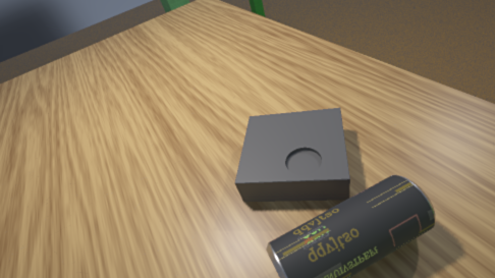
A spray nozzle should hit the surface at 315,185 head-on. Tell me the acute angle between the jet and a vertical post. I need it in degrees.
89°.
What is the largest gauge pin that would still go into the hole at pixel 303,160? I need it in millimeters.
38mm.
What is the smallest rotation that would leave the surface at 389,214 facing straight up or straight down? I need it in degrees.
23°.
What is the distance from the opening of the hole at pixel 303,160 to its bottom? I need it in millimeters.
5mm.
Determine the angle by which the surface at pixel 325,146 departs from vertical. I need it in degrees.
90°.
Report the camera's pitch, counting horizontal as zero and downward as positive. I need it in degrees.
42°.
